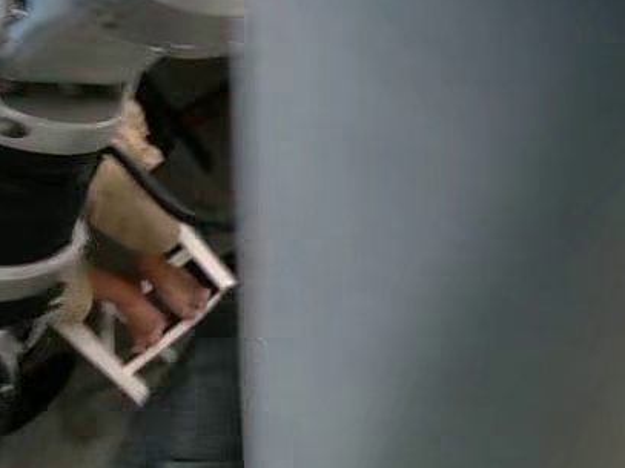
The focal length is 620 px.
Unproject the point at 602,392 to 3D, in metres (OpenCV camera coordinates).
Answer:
(0.023, 0.012, 0.048)

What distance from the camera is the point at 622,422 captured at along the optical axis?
0.050 metres

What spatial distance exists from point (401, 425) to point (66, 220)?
178mm

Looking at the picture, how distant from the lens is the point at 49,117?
0.174m

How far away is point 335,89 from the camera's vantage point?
4.3cm

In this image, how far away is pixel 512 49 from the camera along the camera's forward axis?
0.038m

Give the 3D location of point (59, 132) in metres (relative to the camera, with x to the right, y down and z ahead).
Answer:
(-0.071, -0.029, 0.177)

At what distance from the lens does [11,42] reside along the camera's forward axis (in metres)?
0.153

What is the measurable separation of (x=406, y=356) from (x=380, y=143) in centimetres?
1.7

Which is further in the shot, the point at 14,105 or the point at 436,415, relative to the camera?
the point at 14,105

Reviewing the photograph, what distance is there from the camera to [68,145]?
18.1 cm

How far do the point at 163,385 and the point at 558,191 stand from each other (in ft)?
0.182

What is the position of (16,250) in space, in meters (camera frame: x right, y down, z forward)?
(-0.093, 0.005, 0.200)

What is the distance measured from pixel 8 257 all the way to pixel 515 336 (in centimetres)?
18.9

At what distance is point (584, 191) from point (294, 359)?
0.027 metres

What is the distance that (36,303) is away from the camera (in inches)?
8.43

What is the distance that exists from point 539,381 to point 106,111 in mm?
164

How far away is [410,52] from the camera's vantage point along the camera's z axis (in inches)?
1.57

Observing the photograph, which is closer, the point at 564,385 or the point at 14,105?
the point at 564,385

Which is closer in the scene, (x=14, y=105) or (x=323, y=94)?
(x=323, y=94)

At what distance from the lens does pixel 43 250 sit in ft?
0.676
